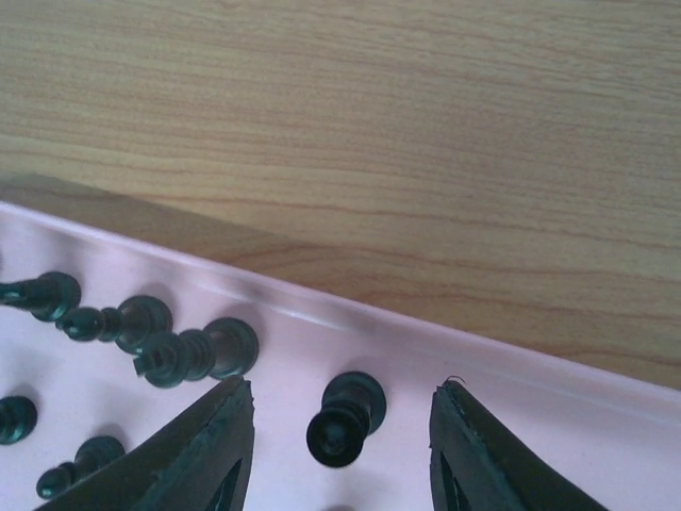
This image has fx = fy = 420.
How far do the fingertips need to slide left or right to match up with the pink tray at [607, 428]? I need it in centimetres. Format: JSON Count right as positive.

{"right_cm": 7.2}

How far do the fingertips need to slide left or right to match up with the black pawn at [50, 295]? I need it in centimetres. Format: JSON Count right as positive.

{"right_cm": -9.7}

